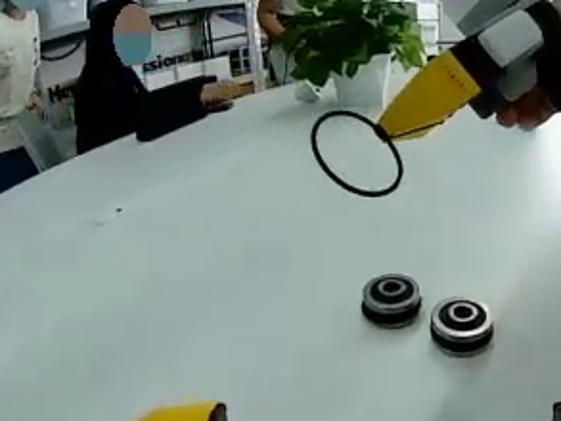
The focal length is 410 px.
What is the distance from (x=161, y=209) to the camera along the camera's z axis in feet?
1.858

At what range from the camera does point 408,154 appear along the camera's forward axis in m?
0.597

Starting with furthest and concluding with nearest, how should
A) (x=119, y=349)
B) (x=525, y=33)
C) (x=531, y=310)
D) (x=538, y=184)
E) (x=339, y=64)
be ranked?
(x=339, y=64)
(x=538, y=184)
(x=119, y=349)
(x=531, y=310)
(x=525, y=33)

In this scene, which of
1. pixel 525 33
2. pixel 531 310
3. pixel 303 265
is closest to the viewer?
pixel 525 33

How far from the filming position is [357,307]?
0.984ft

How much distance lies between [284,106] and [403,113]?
0.986 meters

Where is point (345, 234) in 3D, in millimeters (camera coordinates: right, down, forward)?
(65, 24, 406)

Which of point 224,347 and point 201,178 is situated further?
point 201,178

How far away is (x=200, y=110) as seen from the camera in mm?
1155

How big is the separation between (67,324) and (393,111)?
13.99 inches

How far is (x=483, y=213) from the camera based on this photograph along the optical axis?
38.9 centimetres

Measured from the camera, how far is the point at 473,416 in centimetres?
18.5

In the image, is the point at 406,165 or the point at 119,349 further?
the point at 406,165

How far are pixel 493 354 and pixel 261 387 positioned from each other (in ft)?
0.499

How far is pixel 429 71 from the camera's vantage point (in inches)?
6.87

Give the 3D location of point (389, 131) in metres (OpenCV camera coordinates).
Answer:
(0.049, -0.037, 0.180)

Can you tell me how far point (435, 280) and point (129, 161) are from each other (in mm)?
763

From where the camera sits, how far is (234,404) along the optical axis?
0.779 feet

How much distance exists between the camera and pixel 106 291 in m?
0.394

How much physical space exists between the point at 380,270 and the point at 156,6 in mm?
2322

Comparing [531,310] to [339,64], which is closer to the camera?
[531,310]

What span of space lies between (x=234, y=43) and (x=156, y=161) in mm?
2550

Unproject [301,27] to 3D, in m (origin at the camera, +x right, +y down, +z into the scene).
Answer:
(0.028, -0.428, 0.893)
